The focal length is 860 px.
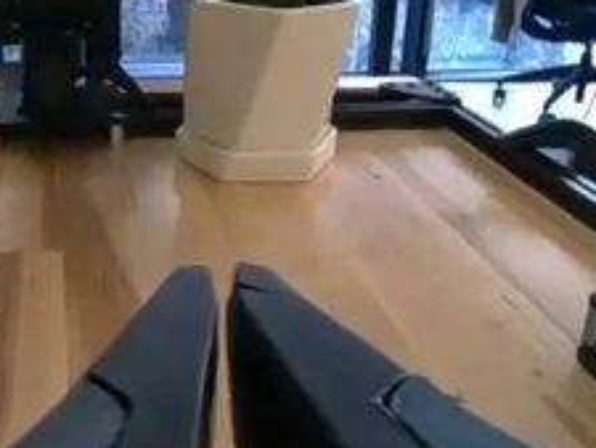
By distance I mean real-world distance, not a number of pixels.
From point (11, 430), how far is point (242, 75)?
33.7 centimetres

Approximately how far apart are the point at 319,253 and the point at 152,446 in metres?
0.505

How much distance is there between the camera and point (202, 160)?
678 millimetres

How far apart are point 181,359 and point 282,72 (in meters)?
0.565

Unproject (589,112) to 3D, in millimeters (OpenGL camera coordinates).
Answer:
(1185, 472, -3832)

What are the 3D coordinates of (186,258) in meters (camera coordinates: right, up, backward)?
(-0.071, -0.021, -0.546)

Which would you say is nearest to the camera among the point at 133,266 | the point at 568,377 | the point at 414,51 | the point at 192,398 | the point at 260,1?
the point at 192,398

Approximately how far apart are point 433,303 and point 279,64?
0.211 metres

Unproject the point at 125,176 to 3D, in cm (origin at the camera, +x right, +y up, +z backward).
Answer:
(-13.4, 3.7, -66.1)

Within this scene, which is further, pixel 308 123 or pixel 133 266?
pixel 308 123

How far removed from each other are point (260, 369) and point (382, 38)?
274.2cm

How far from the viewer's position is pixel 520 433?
41.7 cm

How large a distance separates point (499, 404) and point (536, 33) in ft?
10.756

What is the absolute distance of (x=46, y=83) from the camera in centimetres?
70.9

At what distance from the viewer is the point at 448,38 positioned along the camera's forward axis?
3.926 meters

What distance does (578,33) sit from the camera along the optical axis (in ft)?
11.404

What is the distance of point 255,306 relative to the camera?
3.73 inches

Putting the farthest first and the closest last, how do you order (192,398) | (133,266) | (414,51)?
1. (414,51)
2. (133,266)
3. (192,398)

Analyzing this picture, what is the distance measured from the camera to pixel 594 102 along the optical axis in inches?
155.09

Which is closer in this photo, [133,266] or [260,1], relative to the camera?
[133,266]

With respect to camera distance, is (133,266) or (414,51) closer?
(133,266)

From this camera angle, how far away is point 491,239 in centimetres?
61.3

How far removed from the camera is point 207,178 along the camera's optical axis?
2.193 feet
